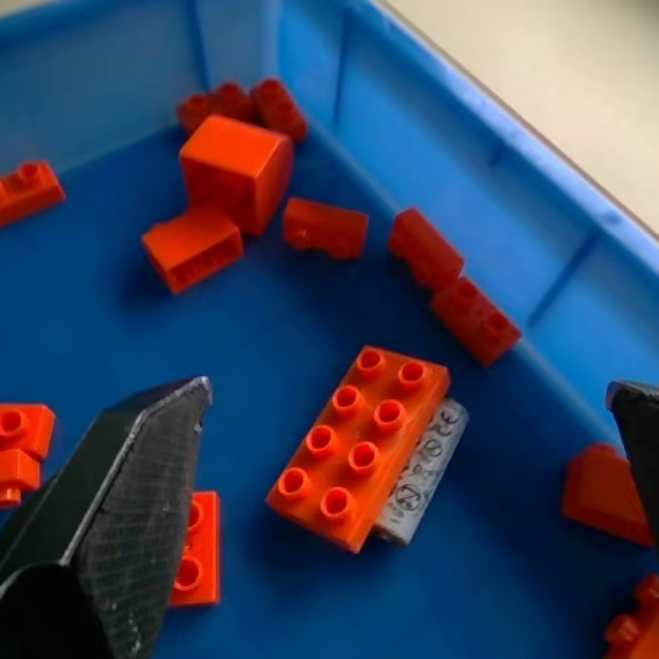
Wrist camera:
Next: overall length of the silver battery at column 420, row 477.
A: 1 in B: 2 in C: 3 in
B

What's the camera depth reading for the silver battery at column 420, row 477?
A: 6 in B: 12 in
A

